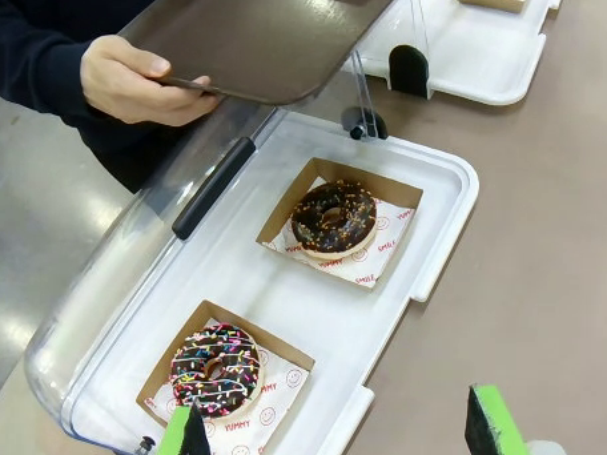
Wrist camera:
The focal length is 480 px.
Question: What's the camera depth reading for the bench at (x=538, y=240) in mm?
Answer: 477mm

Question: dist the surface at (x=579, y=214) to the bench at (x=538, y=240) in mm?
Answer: 64mm

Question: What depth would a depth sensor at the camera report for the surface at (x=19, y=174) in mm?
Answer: 2321mm

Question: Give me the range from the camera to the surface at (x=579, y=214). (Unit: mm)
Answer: 481mm

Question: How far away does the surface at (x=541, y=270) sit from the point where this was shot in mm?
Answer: 458mm

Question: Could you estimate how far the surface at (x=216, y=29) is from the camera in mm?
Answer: 454mm

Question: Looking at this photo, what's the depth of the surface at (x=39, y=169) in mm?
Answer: 2289mm

